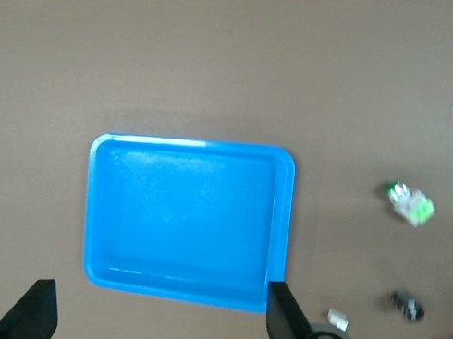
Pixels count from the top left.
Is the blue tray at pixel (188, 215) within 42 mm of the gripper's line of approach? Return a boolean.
False
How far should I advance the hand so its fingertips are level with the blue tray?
Around 433 mm to go.
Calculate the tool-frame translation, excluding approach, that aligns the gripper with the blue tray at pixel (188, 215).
Move 16 mm to the right and 58 mm down.
